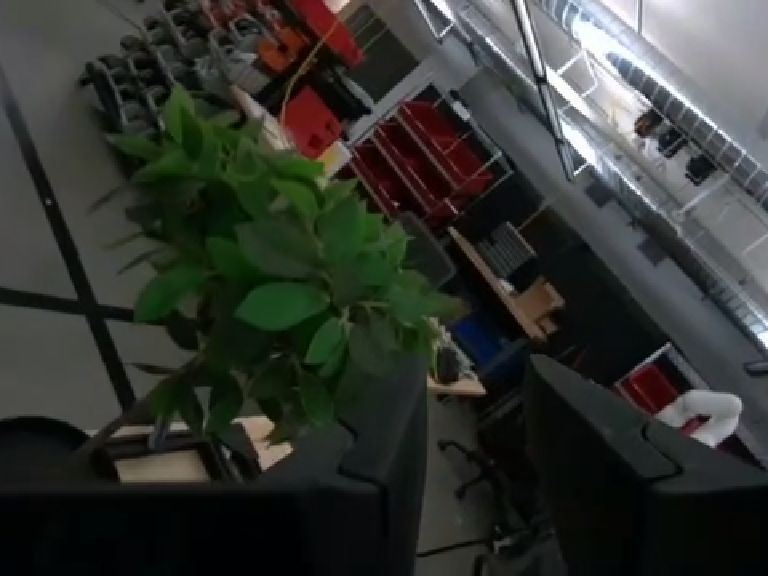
1. Must the jaws be moved left so they line up with the plant at 284,295? (yes/no)
Yes.
2. What is the depth value of the plant at 284,295? [mm]
261
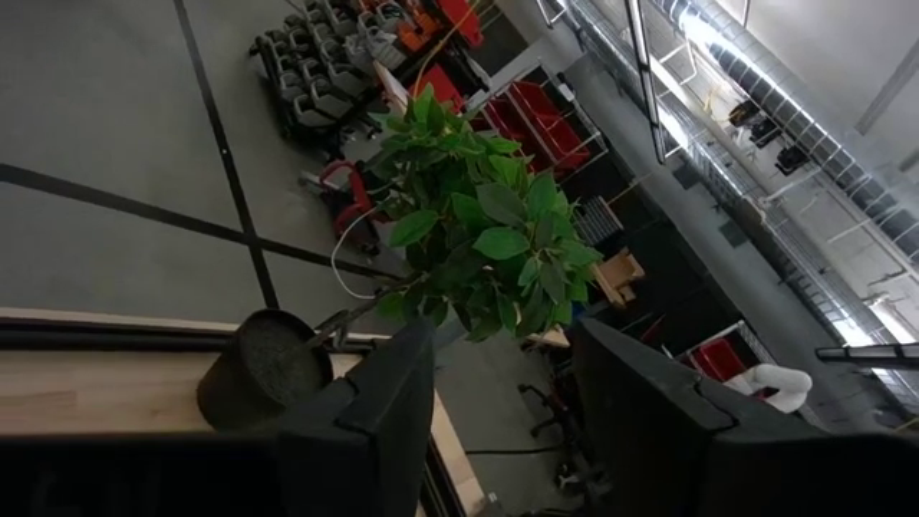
3. Must the jaws be moved left so they line up with the black pot at 266,374? (yes/no)
Yes.
4. What is the depth value of the black pot at 266,374? [mm]
458
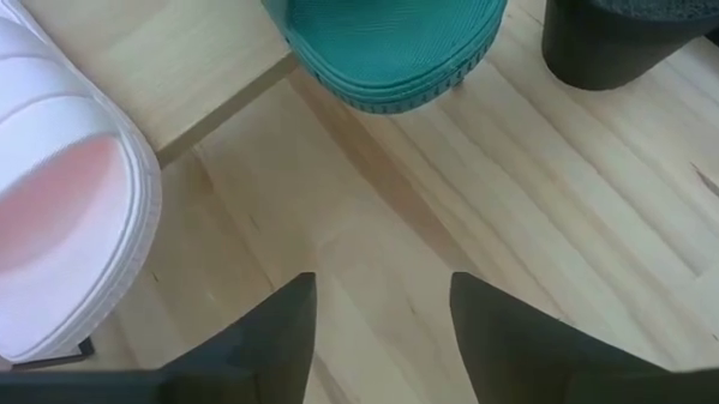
5. Must the jaws be moved left so they line up with the black pot at 604,46? (yes/no)
No.
6. What is the depth value of the teal slide at 388,49? [mm]
152
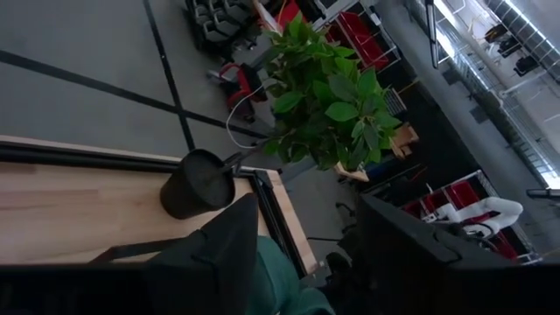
7. Must the jaws be moved left so they line up with the plant at 335,122? (yes/no)
No.
8. What is the depth value of the plant at 335,122? [mm]
357
